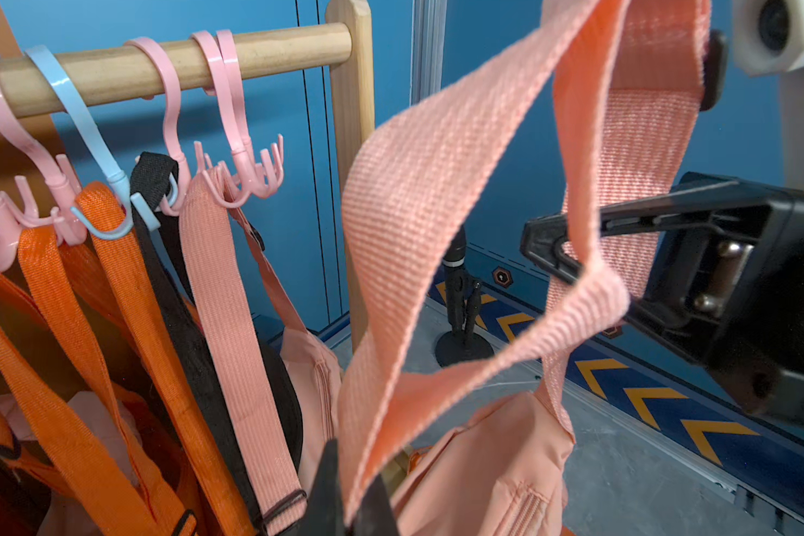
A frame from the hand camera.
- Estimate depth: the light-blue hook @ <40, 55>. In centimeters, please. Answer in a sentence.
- Relative to the camera, the light-blue hook @ <40, 55> sits at a depth of 19 cm.
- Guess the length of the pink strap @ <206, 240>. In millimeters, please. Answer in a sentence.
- A ruler laid along the pink strap @ <206, 240> would read about 271 mm.
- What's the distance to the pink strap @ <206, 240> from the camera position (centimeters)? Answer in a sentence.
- From the viewpoint of this photo, the pink strap @ <206, 240> is 26 cm away.
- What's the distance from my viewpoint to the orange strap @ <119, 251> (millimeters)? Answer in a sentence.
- The orange strap @ <119, 251> appears at a camera distance of 264 mm.
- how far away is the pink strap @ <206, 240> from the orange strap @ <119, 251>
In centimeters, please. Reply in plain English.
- Straight-line distance, the orange strap @ <119, 251> to the pink strap @ <206, 240>: 6 cm.
